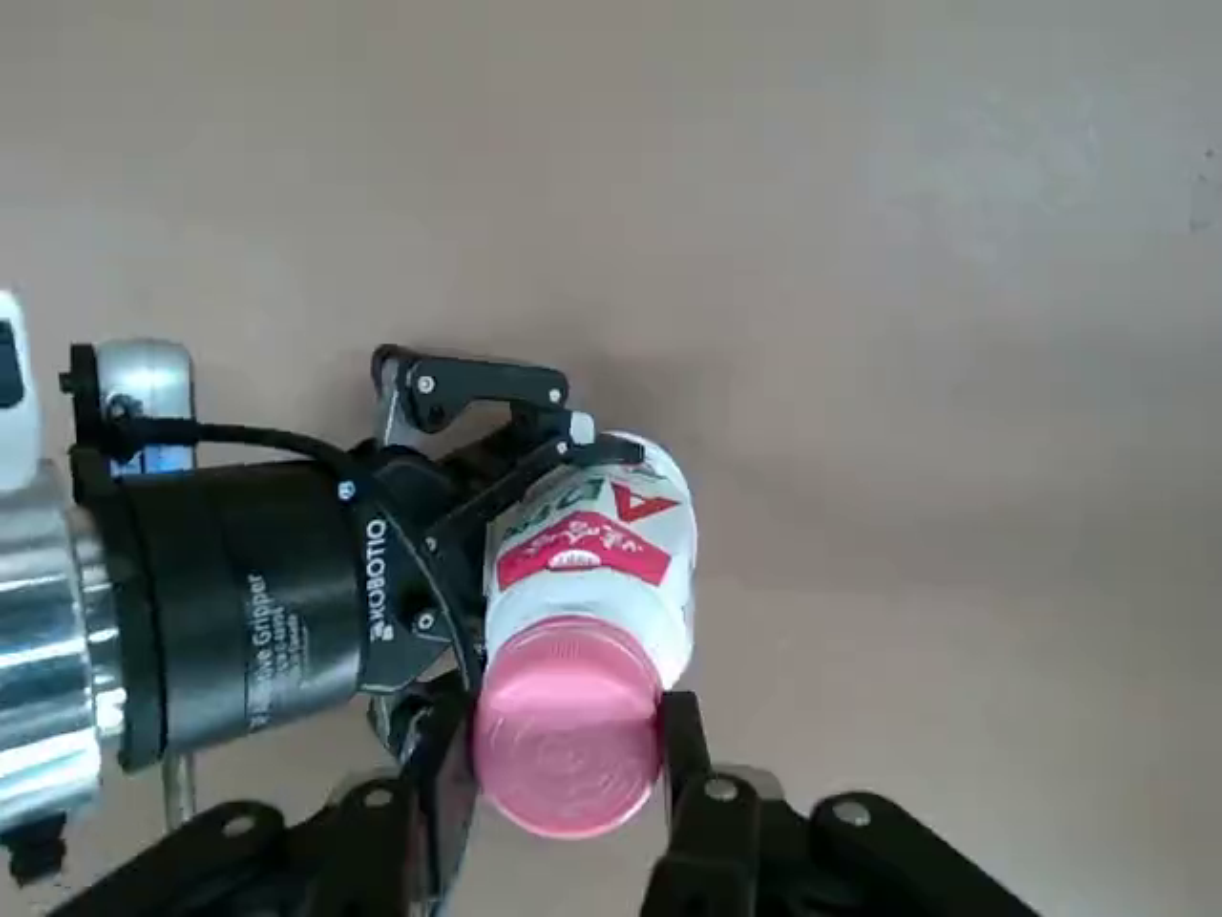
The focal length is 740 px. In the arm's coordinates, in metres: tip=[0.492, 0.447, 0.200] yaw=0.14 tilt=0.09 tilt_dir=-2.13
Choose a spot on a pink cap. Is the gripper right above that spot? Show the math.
Pink cap: pixel (568, 751)
Where the gripper would land: (573, 720)
Error right in the image ~ 0.000 m
Error up in the image ~ -0.001 m
Image right, in the arm's axes = (cos(yaw), sin(yaw)) = (cos(0.14), sin(0.14)) = (0.990, 0.140)
Image up, in the arm's axes = (-sin(yaw), cos(yaw)) = (-0.140, 0.990)
Move = error right * image right + error up * image up = 0.000 * (0.990, 0.140) + (-0.001) * (-0.140, 0.990) = (0.000, -0.001) m
Target = tip + move = (0.492, 0.447) + (0.000, -0.001) = (0.492, 0.446) m
Length of the move = sqrt(0.000**2 + (-0.001)**2) = 0.001 m
Lined up (within 0.02 m)? 0.001 < 0.02, so yes
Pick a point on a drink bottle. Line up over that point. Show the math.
Drink bottle: pixel (594, 537)
Where the gripper would land: (573, 720)
Error right in the image ~ 0.001 m
Error up in the image ~ 0.026 m
Image right, in the arm's axes = (cos(yaw), sin(yaw)) = (cos(0.14), sin(0.14)) = (0.990, 0.140)
Image up, in the arm's axes = (-sin(yaw), cos(yaw)) = (-0.140, 0.990)
Move = error right * image right + error up * image up = 0.001 * (0.990, 0.140) + 0.026 * (-0.140, 0.990) = (-0.003, 0.026) m
Target = tip + move = (0.492, 0.447) + (-0.003, 0.026) = (0.489, 0.473) m
Length of the move = sqrt((-0.003)**2 + 0.026**2) = 0.026 m
Lined up before the move (within 0.02 m)? 0.026 >= 0.02, so no
